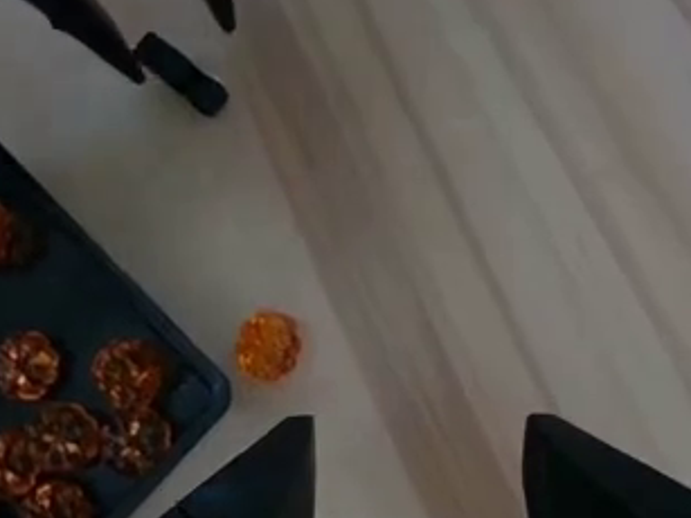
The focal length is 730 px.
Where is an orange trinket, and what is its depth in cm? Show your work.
Position in the image: (268, 345)
Edge pixels: (267, 309), (267, 381)
Span in pixels = 381 - 309 = 72 px
Actual span ~ 2.3 cm
Depth = focal length * actual span / span in pixels = 730 * 2.3 / 72 = 23.3 cm
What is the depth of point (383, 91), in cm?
24.9
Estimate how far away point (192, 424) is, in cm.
24.1
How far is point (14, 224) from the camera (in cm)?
25.4
